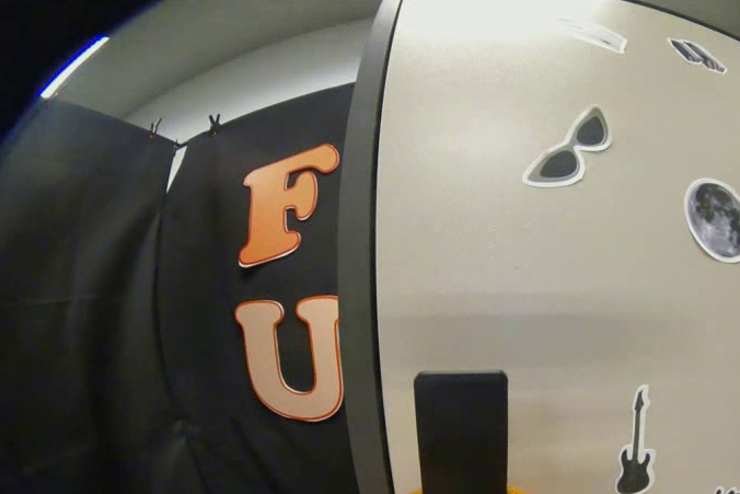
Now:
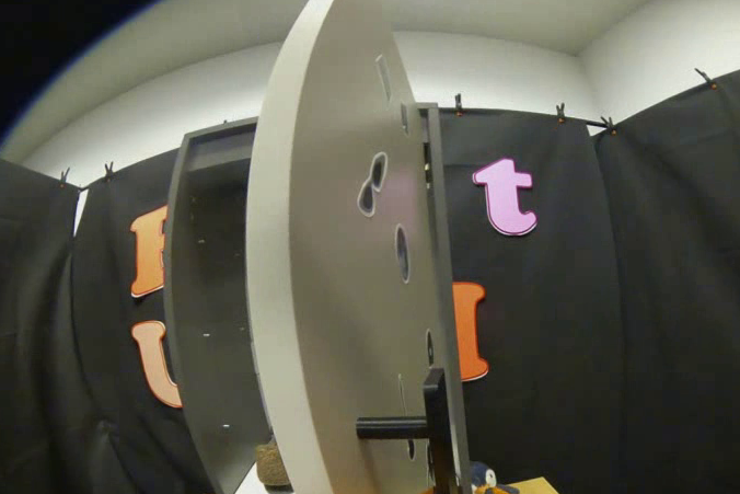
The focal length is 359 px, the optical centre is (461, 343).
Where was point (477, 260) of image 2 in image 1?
hidden
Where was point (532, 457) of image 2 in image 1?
hidden
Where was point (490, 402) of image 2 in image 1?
hidden
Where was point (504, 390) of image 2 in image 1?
hidden
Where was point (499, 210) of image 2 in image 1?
hidden
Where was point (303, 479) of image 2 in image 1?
moved
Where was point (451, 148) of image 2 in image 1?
hidden
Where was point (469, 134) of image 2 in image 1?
hidden
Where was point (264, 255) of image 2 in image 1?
moved
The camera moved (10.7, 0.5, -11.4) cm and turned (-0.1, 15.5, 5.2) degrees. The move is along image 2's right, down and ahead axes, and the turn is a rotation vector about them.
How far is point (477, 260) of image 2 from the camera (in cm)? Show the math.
Match in image 1: hidden, so can't triangulate
Estimated depth ≈ 106.7 cm
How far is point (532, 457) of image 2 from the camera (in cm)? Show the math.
Match in image 1: hidden, so can't triangulate
Estimated depth ≈ 114.9 cm
